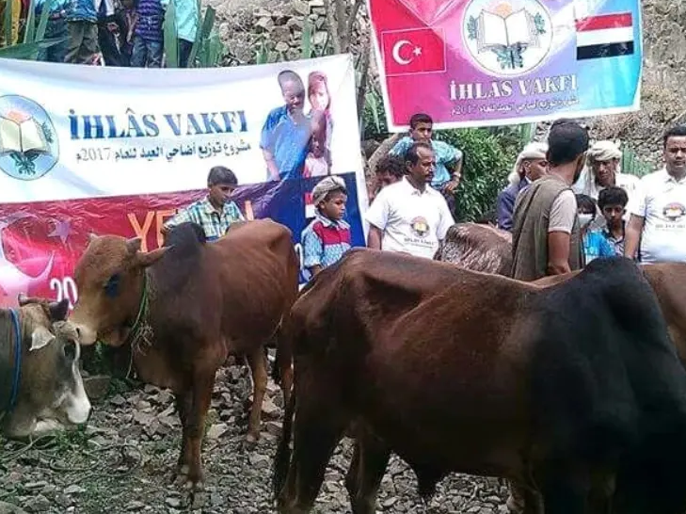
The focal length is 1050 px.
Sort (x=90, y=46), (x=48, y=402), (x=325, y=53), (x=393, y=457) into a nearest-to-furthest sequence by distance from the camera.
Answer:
(x=48, y=402) < (x=393, y=457) < (x=90, y=46) < (x=325, y=53)

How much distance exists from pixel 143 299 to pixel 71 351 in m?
1.03

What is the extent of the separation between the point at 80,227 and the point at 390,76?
3.11 metres

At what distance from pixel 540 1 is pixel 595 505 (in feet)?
20.9

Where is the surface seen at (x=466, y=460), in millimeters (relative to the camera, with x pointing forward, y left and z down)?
(4343, -517, 853)

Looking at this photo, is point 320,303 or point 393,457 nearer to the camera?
point 320,303

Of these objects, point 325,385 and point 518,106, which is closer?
point 325,385

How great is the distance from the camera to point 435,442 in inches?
172

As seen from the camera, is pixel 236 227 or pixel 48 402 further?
pixel 236 227

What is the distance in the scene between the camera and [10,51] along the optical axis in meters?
7.69

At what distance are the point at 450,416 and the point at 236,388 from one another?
3920mm

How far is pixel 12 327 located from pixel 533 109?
5.71 meters

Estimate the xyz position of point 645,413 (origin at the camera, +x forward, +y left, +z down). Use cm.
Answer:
(403, -118, 61)

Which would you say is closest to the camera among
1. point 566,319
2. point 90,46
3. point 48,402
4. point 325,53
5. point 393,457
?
point 566,319

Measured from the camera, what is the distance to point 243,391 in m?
7.97

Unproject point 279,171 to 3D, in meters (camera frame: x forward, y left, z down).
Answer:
(8.43, 0.50, -0.68)

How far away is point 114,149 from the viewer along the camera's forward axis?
306 inches

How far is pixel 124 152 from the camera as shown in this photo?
25.6ft

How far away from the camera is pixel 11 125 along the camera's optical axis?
24.1 ft

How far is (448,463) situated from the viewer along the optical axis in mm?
4404

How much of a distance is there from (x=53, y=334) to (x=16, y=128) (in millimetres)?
2681

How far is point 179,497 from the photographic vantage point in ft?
20.2

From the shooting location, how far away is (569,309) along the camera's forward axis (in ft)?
13.8
